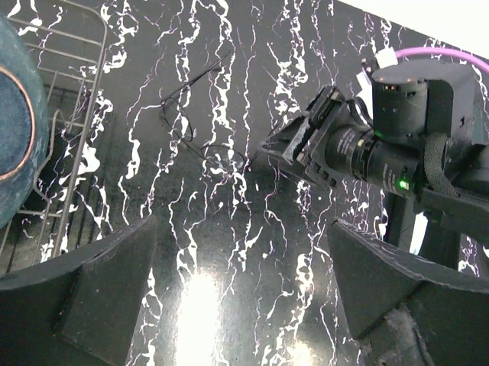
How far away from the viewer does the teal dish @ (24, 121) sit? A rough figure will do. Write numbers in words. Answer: Twenty-seven centimetres
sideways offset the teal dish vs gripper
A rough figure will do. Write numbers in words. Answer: Left by twenty centimetres
